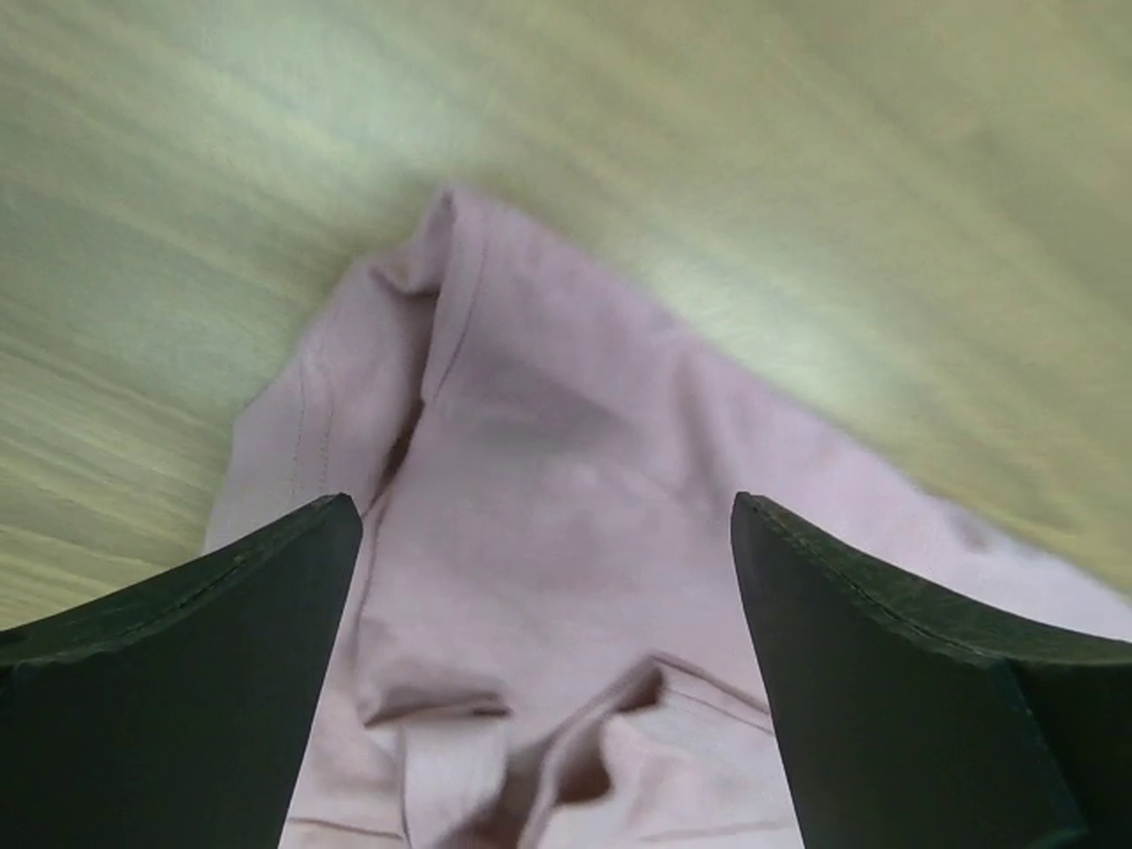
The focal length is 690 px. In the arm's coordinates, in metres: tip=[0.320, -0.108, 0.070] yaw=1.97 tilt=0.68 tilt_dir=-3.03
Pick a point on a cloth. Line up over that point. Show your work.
Cloth: at (543, 685)
Going straight down, the gripper lands at: (508, 445)
Gap right in the picture ~ 0.009 m
Gap up in the picture ~ -0.084 m
Picture right, in the arm's axes = (cos(yaw), sin(yaw)) = (cos(1.97), sin(1.97)) = (-0.389, 0.921)
Picture up, in the arm's axes = (-sin(yaw), cos(yaw)) = (-0.921, -0.389)
Move = gap right * picture right + gap up * picture up = 0.009 * (-0.389, 0.921) + (-0.084) * (-0.921, -0.389) = (0.074, 0.041) m
New position = tip + move = (0.320, -0.108) + (0.074, 0.041) = (0.394, -0.067) m
Length of the move = sqrt(0.074**2 + 0.041**2) = 0.085 m
Lined up before the move (within 0.02 m)? 0.085 >= 0.02, so no
